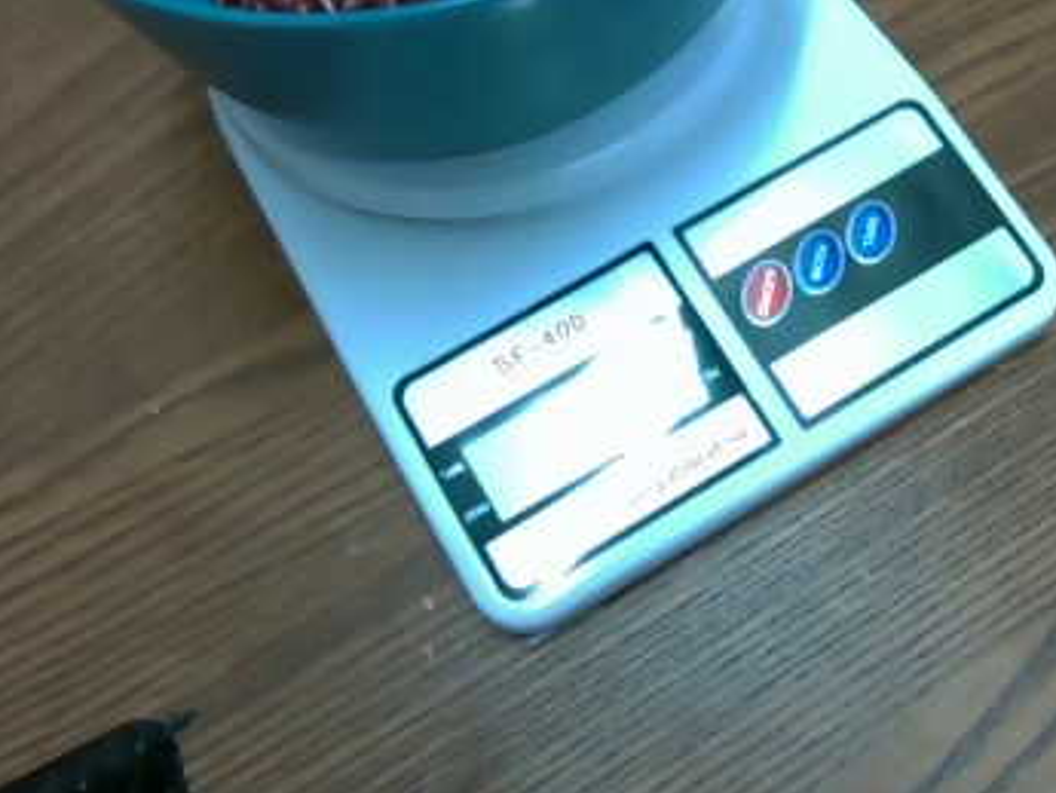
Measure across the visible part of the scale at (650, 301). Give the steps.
True span ≈ 15.1 cm
Edge pixels: (352, 378), (903, 59)
Span in pixels = √((903 − 352)² + (378 − 59)²) = 637 px
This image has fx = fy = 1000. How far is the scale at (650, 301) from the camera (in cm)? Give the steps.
Distance = focal length × true span / span in pixels = 1000 × 15.1 / 637 = 23.7 cm
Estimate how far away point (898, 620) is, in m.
0.217
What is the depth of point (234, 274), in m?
0.257
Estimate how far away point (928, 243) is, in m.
0.230
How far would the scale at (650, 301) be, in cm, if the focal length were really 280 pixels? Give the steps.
Distance = focal length × true span / span in pixels = 280 × 15.1 / 637 = 6.6 cm
